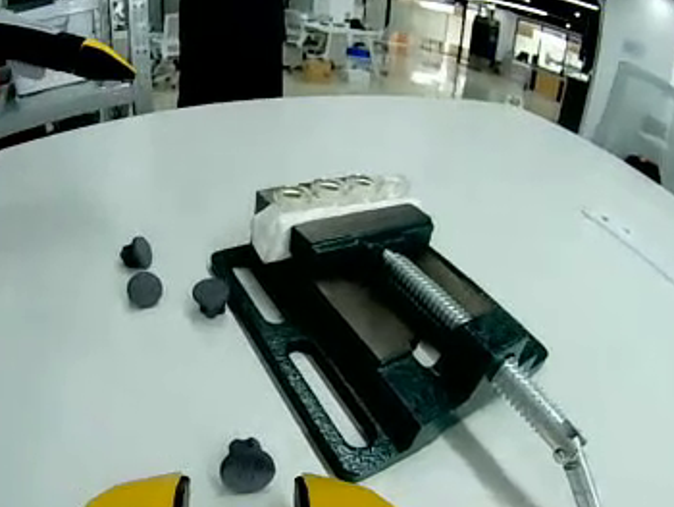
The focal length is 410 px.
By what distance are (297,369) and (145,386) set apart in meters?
0.065

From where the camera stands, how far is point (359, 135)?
470 mm

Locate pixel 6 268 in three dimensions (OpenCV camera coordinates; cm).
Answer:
(-20.4, 0.7, 19.3)

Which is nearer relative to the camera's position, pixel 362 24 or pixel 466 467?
pixel 466 467

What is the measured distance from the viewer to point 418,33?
5315 millimetres

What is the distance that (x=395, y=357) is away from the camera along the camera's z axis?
0.515 ft

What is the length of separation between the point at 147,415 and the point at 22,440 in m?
0.055

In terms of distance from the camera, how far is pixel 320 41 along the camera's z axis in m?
4.478

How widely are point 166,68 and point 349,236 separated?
4.153 metres

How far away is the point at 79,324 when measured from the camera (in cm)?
16.9

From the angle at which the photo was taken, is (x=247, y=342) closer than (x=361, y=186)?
Yes

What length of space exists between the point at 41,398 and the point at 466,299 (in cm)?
19.7

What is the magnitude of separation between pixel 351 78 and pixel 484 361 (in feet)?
14.699

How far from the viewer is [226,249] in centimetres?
22.7

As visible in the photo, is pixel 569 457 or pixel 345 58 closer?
pixel 569 457

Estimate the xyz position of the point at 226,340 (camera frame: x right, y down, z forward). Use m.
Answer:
(-0.051, 0.040, 0.181)

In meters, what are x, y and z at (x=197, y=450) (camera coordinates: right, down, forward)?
(-0.049, 0.073, 0.132)

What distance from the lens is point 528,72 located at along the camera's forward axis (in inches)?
199.66

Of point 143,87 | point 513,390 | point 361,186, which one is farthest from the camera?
point 143,87

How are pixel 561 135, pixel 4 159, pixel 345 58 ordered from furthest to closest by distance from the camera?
pixel 345 58 → pixel 561 135 → pixel 4 159

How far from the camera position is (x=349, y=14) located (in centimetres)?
464.6

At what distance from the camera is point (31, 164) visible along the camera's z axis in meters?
0.333

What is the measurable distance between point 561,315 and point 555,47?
6.176 m
